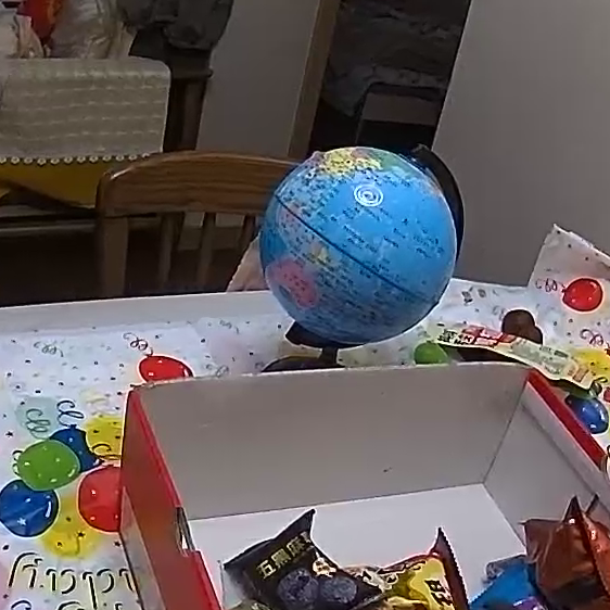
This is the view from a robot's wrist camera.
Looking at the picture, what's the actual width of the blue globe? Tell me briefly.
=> Best guess: 134 millimetres.
